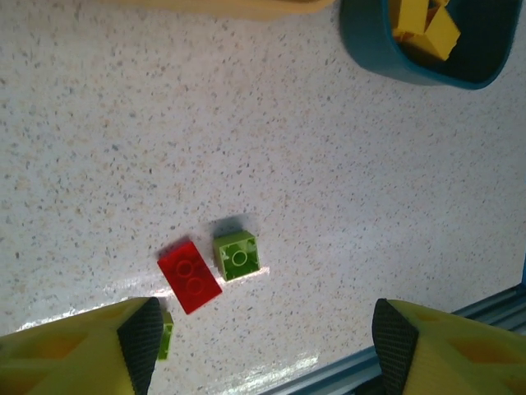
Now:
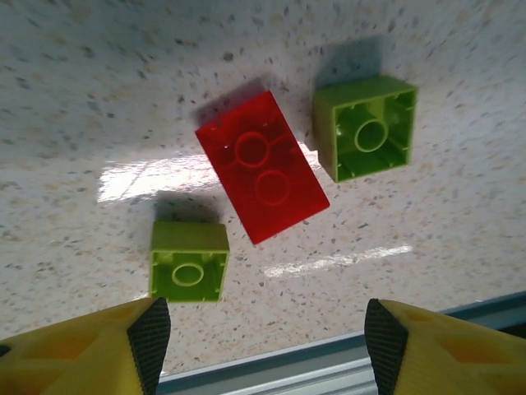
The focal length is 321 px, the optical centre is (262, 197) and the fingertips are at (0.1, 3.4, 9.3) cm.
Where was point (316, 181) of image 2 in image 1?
[215, 281]
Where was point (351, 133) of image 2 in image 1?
[230, 257]
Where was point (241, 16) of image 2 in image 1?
[178, 211]
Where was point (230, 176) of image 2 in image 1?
[174, 282]
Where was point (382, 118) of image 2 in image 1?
[244, 250]
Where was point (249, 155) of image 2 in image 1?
[183, 271]
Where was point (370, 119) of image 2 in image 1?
[238, 251]
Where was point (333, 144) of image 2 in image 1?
[222, 262]
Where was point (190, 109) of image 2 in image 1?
[154, 251]
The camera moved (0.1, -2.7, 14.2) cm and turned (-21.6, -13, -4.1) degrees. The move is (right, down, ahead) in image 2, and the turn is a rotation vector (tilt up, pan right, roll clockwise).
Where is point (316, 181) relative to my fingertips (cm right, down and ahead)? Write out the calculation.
Match in image 1: (215, 281)
Lens distortion: small
With the camera's turn undone = (215, 281) rotated by (21.6, 13, 4.1) degrees = (288, 157)
Parallax in x = 288 - 316 = -28 px
Pixels from centre = 288 - 262 = 26 px
Depth = (focal length * move right - pixels from centre * move ahead) / parallax = (321 * 0.1 - 26 * 14.2) / (-28) = (32.1 - 369.2) / (-28) = -337.1 / (-28) = 12.0 cm
Right of the camera = (x - centre x) * depth / focal length = (316 - 262) * 12.0 / 321 = 2.0 cm
Down from the camera = (y - centre y) * depth / focal length = (181 - 197) * 12.0 / 321 = -0.6 cm
From the fingertips = (right, down, depth) - fingertips = (2.0, -0.6, 12.0) - (0.1, 3.4, 9.3) = (1.9, -4.0, 2.7) cm
If I closed now, would that point be between the fingertips? no
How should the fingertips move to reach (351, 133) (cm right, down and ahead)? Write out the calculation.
Match in image 1: (230, 257)
Lens distortion: small
With the camera's turn undone = (230, 257) rotated by (21.6, 13, 4.1) degrees = (304, 134)
Parallax in x = 304 - 351 = -47 px
Pixels from centre = 304 - 262 = 42 px
Depth = (focal length * move right - pixels from centre * move ahead) / parallax = (321 * 0.1 - 42 * 14.2) / (-47) = (32.1 - 596.4) / (-47) = -564.3 / (-47) = 12.0 cm
Right of the camera = (x - centre x) * depth / focal length = (351 - 262) * 12.0 / 321 = 3.3 cm
Down from the camera = (y - centre y) * depth / focal length = (133 - 197) * 12.0 / 321 = -2.4 cm
From the fingertips = (right, down, depth) - fingertips = (3.3, -2.4, 12.0) - (0.1, 3.4, 9.3) = (3.2, -5.8, 2.7) cm
If I closed now, would that point be between the fingertips? no
